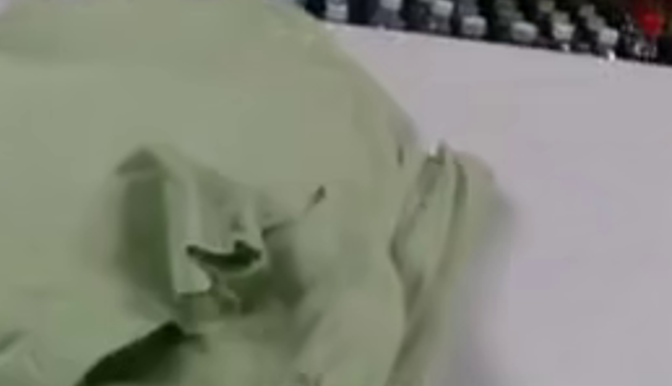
**Question:** Give me the depth of the spot at pixel (152,249). (Unit: cm)
**Answer:** About 28.8 centimetres.

**Question:** Quick one: depth of the spot at pixel (342,152)? (Unit: cm)
**Answer:** About 35.2 centimetres.

**Question:** What's the depth to the spot at pixel (3,183)? (Unit: cm)
**Answer:** About 31.7 centimetres.

